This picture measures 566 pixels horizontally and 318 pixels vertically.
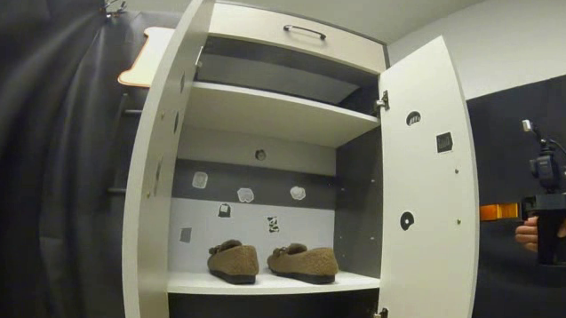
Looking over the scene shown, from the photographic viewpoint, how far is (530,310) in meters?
0.720

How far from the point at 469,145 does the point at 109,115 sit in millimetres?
940

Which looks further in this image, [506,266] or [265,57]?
[506,266]

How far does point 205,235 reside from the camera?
2.303 ft

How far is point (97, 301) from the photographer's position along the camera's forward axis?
62.2 centimetres

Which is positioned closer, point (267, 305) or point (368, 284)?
point (368, 284)

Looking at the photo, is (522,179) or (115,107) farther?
(522,179)

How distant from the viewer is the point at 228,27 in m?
0.613

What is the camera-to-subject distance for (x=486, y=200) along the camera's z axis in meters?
0.914

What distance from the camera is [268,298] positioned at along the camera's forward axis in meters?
0.676

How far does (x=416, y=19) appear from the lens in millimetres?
1746

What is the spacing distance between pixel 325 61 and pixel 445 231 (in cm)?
53.2

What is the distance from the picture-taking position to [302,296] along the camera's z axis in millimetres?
705

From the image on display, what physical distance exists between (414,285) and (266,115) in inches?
21.46

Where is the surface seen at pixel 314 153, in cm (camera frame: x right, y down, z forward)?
(9.2, -2.1, 85.1)

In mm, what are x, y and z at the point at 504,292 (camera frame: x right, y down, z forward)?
(909, 567, 772)

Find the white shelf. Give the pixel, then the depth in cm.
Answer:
[270, 283], 51.1 cm

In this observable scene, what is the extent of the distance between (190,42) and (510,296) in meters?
1.397
